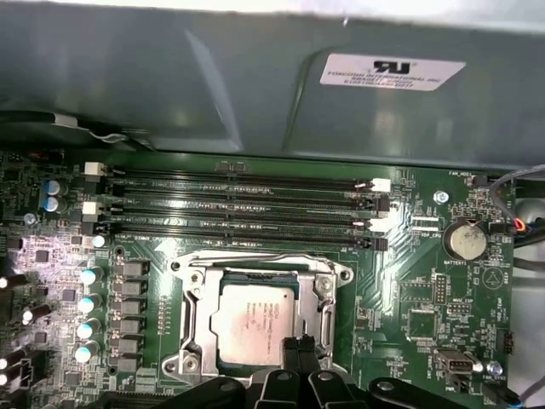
Q: Please work out how wide the coin battery seen at (466, 239) is. Answer in cm. Answer in a sentence.
A: A grasp on the coin battery seen at (466, 239) requires a jaw opening of about 2.4 cm.
Q: What's the depth to the coin battery seen at (466, 239), in cm? Answer in a sentence.
A: The distance from the camera to the coin battery seen at (466, 239) is 18.4 cm.
Q: Say how far the cpu cover seen at (193, 294) is from the coin battery seen at (466, 239). Answer in cm. Answer in a sentence.
A: In the real scene, the cpu cover seen at (193, 294) and the coin battery seen at (466, 239) are separated by 15.2 cm, point to point.
